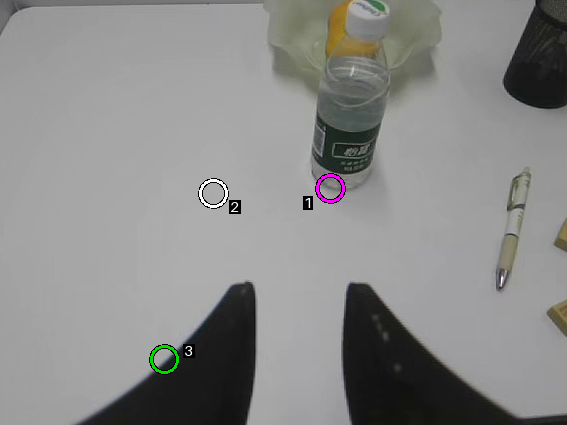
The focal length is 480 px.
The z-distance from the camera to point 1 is 17.9 inches.
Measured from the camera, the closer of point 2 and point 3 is point 3.
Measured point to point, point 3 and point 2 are 6.2 inches apart.
